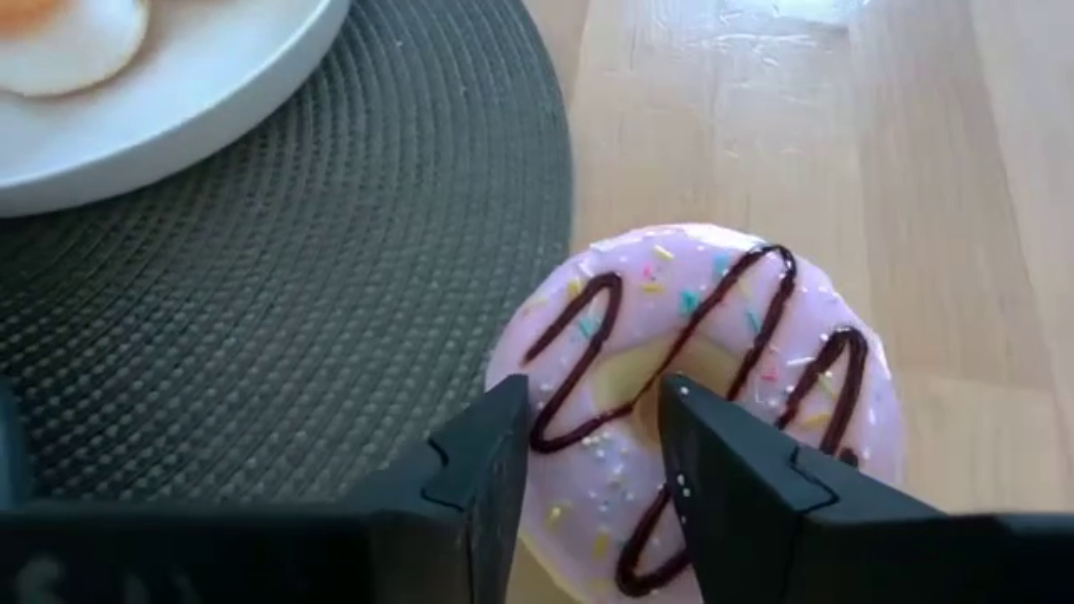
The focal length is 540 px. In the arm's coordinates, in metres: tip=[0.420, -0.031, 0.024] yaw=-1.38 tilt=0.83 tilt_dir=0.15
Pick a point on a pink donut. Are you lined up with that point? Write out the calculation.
Pink donut: at (717, 311)
Going straight down, the gripper lands at: (592, 401)
Gap right in the picture ≈ 0.022 m
Gap up in the picture ≈ 0.014 m
Picture right, in the arm's axes = (cos(yaw), sin(yaw)) = (cos(-1.38), sin(-1.38)) = (0.190, -0.982)
Picture up, in the arm's axes = (-sin(yaw), cos(yaw)) = (0.982, 0.190)
Move = gap right × picture right + gap up × picture up = 0.022 × (0.190, -0.982) + 0.014 × (0.982, 0.190) = (0.018, -0.019) m
Target = tip + move = (0.420, -0.031) + (0.018, -0.019) = (0.438, -0.050) m
Length of the move = √(0.018² + (-0.019)²) = 0.026 m
Lined up (within 0.02 m)? 0.026 ≥ 0.02, so no
